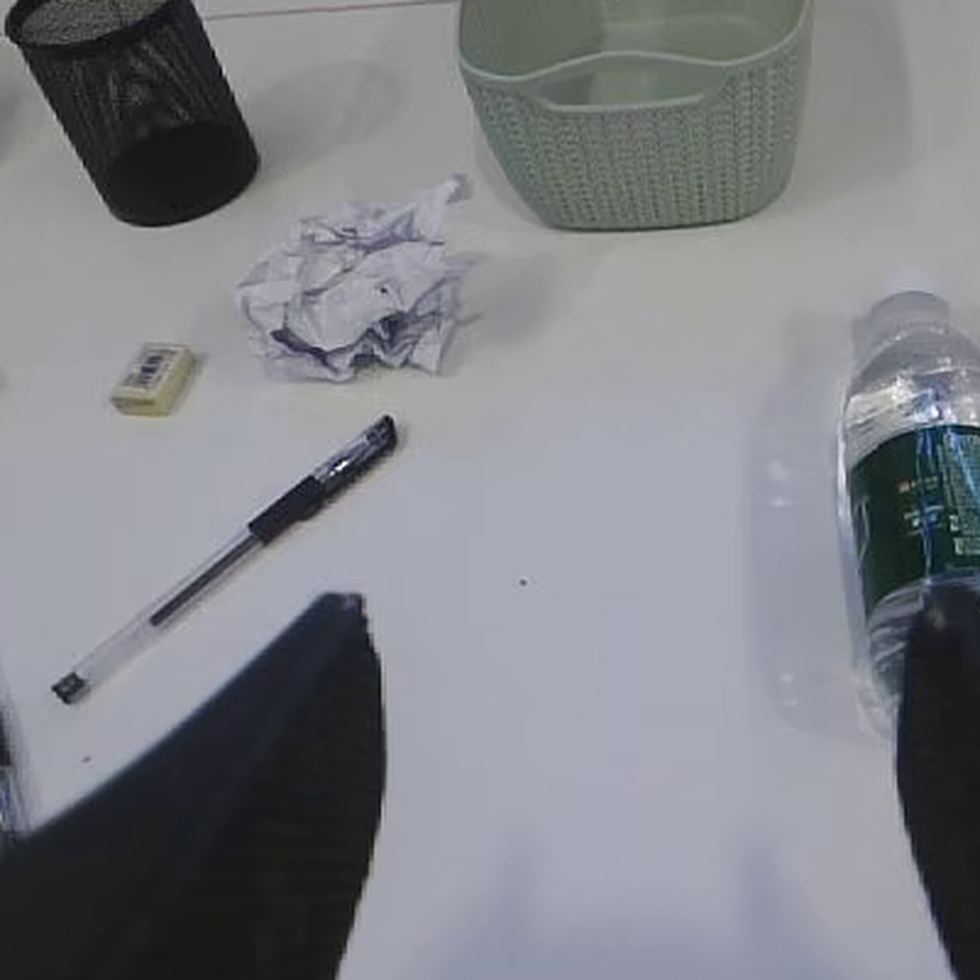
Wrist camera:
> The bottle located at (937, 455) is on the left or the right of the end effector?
right
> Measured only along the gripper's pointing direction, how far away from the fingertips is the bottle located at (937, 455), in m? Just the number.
0.224
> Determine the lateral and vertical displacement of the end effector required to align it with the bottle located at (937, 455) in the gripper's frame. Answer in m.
right: 0.097, down: 0.104
